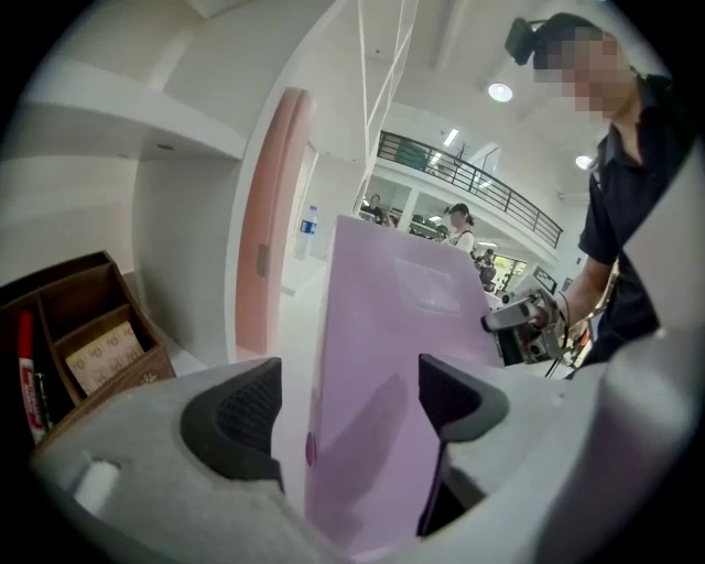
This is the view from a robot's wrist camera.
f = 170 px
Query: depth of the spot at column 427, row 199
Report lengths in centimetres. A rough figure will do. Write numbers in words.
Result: four hundred five centimetres
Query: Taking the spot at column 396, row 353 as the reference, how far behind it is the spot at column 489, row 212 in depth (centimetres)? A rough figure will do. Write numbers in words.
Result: three hundred fifty-five centimetres
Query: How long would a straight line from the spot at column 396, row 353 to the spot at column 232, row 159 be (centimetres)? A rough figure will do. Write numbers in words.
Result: twenty centimetres
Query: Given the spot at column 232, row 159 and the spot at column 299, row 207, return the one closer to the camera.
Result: the spot at column 232, row 159
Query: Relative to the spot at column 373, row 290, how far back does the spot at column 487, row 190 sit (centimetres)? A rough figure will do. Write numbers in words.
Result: three hundred forty-three centimetres
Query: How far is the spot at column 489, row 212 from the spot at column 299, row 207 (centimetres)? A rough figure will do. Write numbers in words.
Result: five hundred twenty-five centimetres
